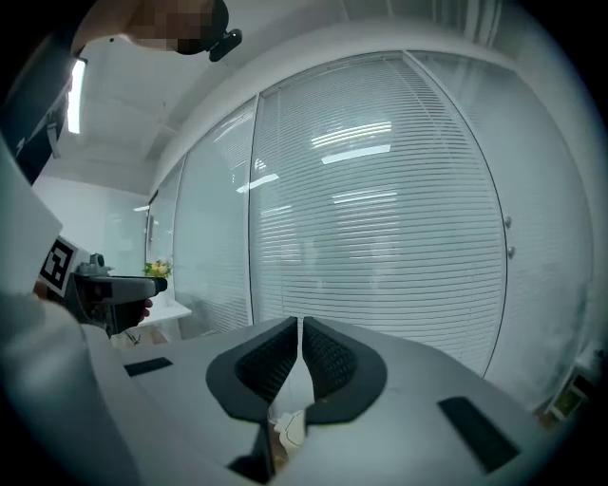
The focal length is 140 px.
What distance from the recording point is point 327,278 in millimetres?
473

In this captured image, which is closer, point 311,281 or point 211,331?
point 311,281

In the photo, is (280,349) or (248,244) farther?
(248,244)

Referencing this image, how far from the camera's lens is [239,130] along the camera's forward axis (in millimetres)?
659

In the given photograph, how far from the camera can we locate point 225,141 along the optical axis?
27.38 inches

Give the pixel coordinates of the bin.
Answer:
[290,427]

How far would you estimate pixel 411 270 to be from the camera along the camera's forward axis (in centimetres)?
37.1

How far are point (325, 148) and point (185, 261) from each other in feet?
3.411

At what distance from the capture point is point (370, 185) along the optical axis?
426 mm

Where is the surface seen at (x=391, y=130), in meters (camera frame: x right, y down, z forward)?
(0.309, -0.403, 0.390)

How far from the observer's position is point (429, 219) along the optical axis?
35.1 centimetres

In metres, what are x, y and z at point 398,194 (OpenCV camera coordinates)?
(0.290, -0.152, 0.390)

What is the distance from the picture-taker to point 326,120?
0.488m

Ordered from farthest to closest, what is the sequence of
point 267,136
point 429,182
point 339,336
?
point 267,136, point 429,182, point 339,336

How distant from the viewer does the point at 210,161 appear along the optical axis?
2.406 feet

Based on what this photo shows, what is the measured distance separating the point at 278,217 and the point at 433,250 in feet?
1.775

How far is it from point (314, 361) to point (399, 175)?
1.702ft

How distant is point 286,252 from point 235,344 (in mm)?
474
